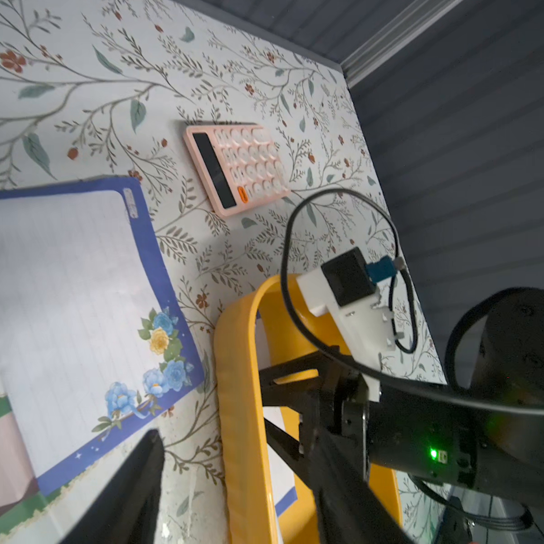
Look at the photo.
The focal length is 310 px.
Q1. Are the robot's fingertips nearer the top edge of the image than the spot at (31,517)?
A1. yes

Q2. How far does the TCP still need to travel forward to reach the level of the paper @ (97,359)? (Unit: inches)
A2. ~3.8 in

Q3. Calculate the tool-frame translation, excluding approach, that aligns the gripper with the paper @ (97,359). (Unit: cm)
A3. left 9.3 cm, down 5.5 cm

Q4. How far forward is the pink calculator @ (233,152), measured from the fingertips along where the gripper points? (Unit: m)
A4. ~0.275 m

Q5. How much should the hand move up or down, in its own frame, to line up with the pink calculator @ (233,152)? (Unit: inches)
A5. up 1.9 in

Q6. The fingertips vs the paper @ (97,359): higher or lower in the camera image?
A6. lower

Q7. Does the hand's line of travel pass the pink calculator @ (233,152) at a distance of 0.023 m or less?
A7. no

